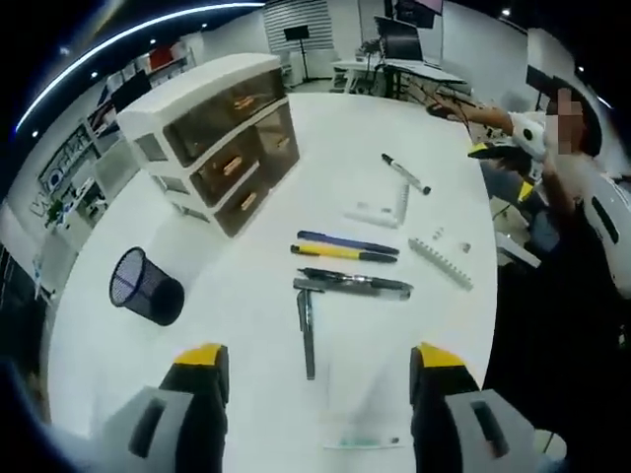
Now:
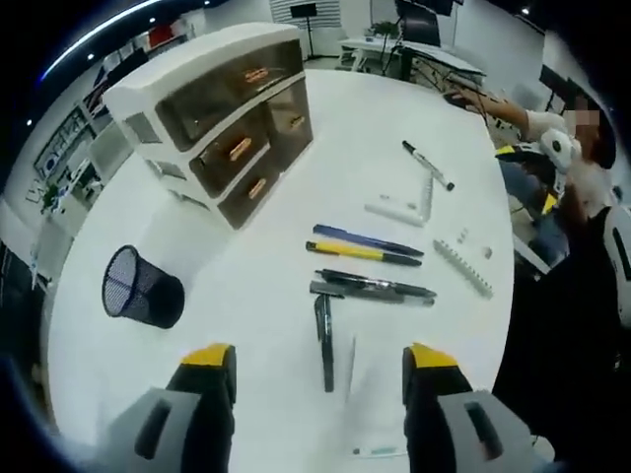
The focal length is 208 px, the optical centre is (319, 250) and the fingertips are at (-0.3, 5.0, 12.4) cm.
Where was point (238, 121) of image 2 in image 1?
[230, 142]
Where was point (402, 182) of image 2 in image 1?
[379, 190]
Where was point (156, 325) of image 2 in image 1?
[156, 322]
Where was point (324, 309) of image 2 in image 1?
[306, 302]
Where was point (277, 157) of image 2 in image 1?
[266, 174]
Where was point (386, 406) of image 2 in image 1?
[367, 393]
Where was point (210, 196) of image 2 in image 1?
[207, 206]
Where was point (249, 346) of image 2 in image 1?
[241, 340]
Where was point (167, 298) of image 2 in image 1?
[167, 299]
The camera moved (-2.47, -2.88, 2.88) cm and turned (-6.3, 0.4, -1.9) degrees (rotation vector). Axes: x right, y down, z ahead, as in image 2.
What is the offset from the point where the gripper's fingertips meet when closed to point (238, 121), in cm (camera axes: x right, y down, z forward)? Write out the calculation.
Match in image 1: (230, 142)
Lens distortion: too large to triangulate
Estimated depth ~ 17.8 cm
Right of the camera ~ -8.7 cm
Down from the camera ~ -13.7 cm
From the fingertips = (right, down, depth) - fingertips = (-8.7, -13.7, 17.8) - (-0.3, 5.0, 12.4) = (-8.4, -18.7, 5.4) cm
Between the fingers? no
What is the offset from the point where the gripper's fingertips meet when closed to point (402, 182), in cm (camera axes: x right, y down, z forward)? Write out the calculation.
Match in image 1: (379, 190)
Lens distortion: too large to triangulate
Estimated depth ~ 27.7 cm
Right of the camera ~ 12.2 cm
Down from the camera ~ -10.0 cm
From the fingertips = (right, down, depth) - fingertips = (12.2, -10.0, 27.7) - (-0.3, 5.0, 12.4) = (12.5, -15.0, 15.3) cm
Between the fingers? no
